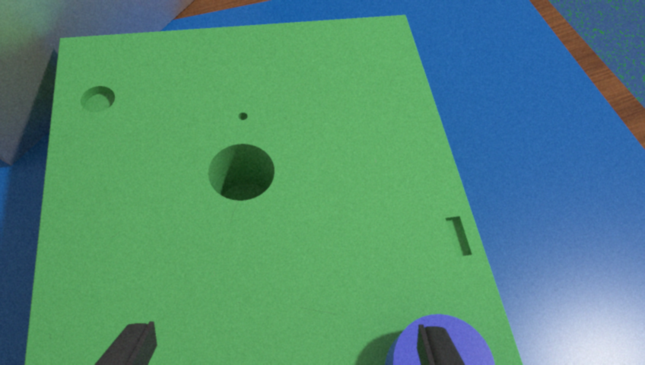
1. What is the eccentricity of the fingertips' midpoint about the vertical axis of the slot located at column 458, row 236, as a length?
0.09 m.
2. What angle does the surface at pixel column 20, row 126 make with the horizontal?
90 deg.
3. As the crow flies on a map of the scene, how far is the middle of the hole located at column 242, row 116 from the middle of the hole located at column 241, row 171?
0.03 m.
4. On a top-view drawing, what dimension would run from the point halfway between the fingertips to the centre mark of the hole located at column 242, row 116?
0.12 m.
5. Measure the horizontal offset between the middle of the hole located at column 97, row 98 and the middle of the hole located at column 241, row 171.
0.08 m.
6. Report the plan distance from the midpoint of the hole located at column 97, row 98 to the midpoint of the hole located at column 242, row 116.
0.07 m.
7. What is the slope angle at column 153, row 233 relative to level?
0 deg.
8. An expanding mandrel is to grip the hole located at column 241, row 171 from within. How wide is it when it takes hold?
0.03 m.
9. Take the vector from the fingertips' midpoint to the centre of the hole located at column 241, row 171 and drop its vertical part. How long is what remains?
0.09 m.
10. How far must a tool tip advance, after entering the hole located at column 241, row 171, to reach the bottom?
0.04 m.
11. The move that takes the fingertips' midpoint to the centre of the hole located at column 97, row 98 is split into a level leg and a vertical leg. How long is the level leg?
0.16 m.
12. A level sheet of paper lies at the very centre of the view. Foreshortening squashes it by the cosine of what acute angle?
29 deg.
